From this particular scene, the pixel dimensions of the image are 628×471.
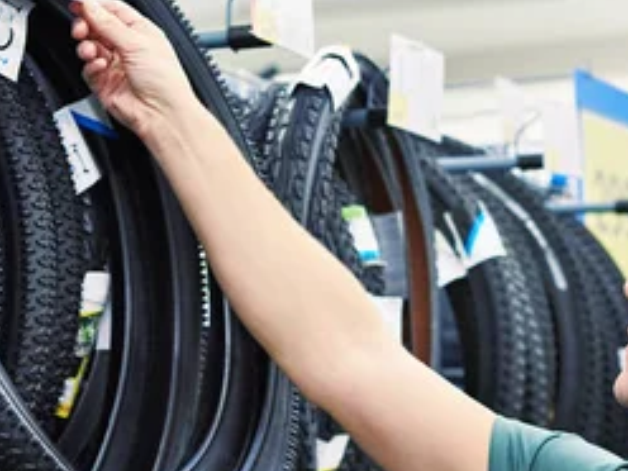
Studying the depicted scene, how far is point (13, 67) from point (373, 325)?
49cm

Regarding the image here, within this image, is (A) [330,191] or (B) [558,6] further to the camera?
(B) [558,6]

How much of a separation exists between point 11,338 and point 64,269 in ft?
0.37

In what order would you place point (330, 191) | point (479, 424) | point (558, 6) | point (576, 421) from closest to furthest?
point (479, 424)
point (330, 191)
point (576, 421)
point (558, 6)

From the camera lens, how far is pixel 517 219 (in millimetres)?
3648

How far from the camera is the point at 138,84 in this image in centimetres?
204

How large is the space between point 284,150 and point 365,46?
844cm

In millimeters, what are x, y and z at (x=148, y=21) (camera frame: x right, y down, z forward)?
(-187, -240, 2060)

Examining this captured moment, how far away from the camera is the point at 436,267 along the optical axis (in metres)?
2.95

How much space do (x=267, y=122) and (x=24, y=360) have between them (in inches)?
29.6

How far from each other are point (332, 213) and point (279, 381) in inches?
14.0

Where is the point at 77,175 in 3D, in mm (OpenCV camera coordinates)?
(-272, -68, 2092)

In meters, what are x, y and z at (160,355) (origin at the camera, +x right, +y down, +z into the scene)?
(-0.19, 0.15, 2.20)

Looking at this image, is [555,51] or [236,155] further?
[555,51]

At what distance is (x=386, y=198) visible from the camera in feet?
9.77

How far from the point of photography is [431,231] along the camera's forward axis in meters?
2.92

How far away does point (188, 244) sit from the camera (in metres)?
2.18

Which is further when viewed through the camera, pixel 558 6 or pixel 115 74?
pixel 558 6

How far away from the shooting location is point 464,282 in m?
3.22

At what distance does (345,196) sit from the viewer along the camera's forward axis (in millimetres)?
2765

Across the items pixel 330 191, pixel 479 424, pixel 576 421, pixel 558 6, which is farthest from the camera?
pixel 558 6

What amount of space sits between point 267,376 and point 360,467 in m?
0.52

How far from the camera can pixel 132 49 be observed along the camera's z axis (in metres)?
2.02
